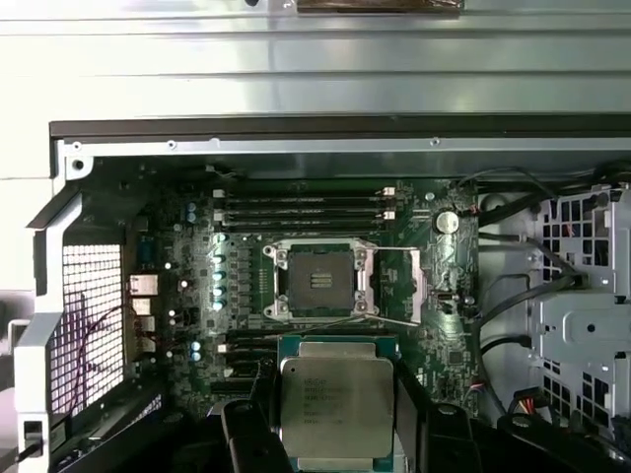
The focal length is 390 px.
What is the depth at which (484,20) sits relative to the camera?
0.37 m

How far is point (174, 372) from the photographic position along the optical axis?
0.35 m

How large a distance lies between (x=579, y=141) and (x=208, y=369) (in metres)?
0.33

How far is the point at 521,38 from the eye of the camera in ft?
1.21

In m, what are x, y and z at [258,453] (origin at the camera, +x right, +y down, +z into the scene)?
(-0.012, 0.046, 0.085)

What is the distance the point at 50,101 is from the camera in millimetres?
371

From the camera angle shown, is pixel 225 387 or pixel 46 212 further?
pixel 225 387

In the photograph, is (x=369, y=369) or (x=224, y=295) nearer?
(x=369, y=369)

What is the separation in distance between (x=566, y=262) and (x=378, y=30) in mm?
270

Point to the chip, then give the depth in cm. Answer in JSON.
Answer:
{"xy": [336, 406], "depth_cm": 14.7}

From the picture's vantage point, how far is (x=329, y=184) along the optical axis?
13.79 inches

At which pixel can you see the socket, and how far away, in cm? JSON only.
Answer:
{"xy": [318, 280], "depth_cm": 35.0}

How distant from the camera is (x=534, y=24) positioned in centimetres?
36.8

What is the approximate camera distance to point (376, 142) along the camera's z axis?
203 millimetres

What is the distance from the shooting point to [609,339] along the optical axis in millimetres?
271

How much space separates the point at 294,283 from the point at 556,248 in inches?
9.12

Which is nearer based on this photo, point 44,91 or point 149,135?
point 149,135

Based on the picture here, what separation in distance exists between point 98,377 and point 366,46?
0.36m

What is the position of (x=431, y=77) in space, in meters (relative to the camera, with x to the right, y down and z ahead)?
(0.112, -0.159, 0.370)
